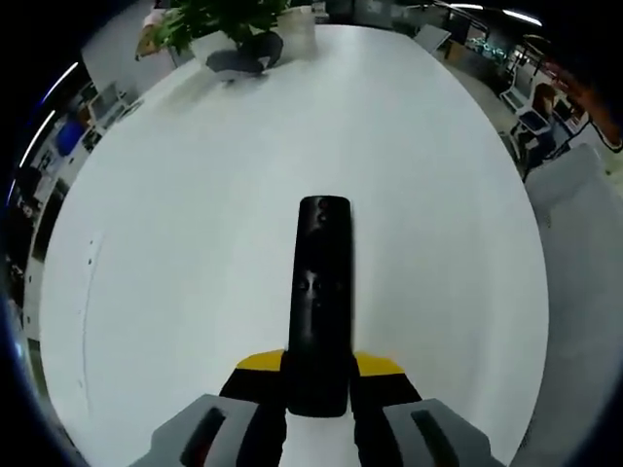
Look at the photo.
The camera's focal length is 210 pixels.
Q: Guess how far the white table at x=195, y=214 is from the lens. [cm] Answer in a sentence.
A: The white table at x=195, y=214 has a depth from the camera of 16.9 centimeters.
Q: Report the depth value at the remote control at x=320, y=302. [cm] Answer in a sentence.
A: The image puts the remote control at x=320, y=302 at a depth of 11.7 centimeters.
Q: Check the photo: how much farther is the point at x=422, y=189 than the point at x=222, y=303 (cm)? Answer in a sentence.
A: The point at x=422, y=189 is farther from the camera than the point at x=222, y=303 by 3.2 centimeters.
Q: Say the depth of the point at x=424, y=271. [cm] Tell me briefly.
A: The depth at the point at x=424, y=271 is 14.5 centimeters.
